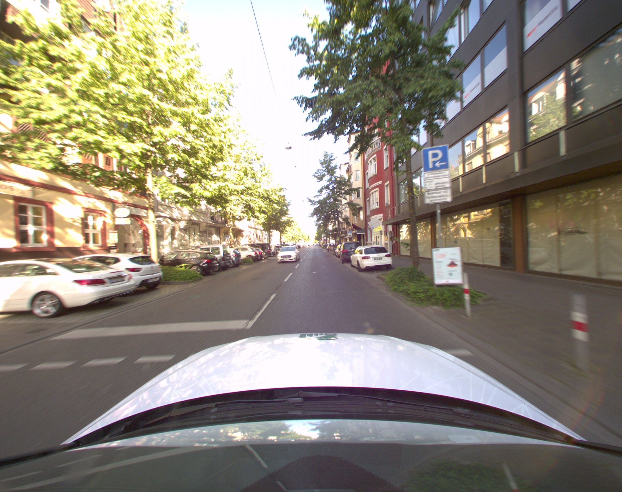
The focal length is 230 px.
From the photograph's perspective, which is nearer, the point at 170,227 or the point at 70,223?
the point at 70,223

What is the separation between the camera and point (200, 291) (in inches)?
344

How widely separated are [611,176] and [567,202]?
1147mm

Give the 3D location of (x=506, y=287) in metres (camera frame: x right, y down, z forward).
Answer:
(5.26, 1.17, 6.41)

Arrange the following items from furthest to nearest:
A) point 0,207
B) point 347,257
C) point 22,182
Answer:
point 347,257
point 22,182
point 0,207

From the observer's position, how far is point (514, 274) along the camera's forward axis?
7916mm

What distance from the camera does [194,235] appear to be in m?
24.8

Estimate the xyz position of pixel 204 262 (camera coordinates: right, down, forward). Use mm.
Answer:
(-5970, 970, 12530)

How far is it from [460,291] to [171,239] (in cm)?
2270

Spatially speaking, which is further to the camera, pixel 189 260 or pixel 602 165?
pixel 189 260

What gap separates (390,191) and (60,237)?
22.6 meters

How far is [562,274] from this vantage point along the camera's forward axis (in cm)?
698

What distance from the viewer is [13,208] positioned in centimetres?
966

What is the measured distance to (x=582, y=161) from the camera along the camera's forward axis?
518cm

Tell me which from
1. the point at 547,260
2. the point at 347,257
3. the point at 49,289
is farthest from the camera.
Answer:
the point at 347,257

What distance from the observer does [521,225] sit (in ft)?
27.2

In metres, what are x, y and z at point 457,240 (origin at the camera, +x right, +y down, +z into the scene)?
(7.39, -0.23, 12.09)

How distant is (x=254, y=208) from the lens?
67.2 ft

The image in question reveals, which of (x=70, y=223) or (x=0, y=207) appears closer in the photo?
(x=0, y=207)

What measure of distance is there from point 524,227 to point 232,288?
10818mm

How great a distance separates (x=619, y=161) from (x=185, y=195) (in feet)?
44.9

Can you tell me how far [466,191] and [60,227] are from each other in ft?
65.1

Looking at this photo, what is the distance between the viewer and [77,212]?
40.5ft
